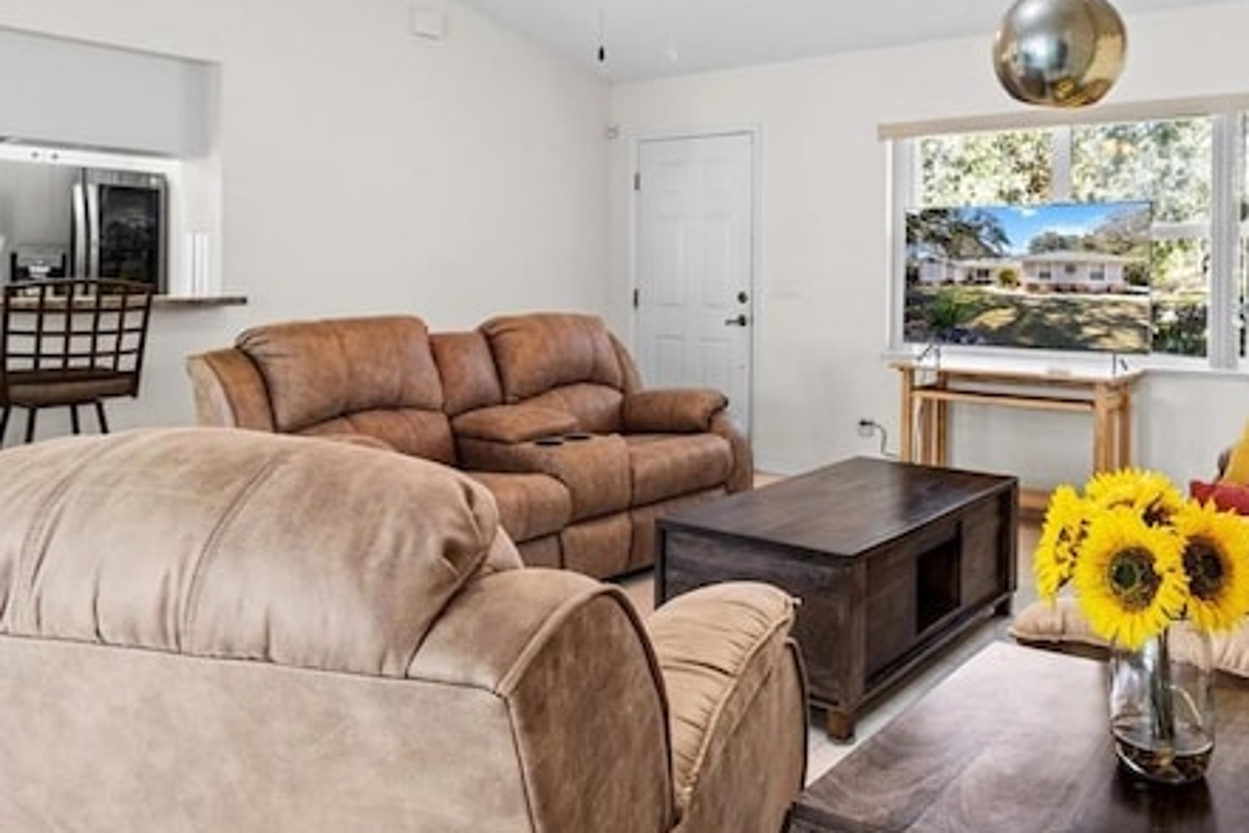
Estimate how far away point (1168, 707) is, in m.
1.176
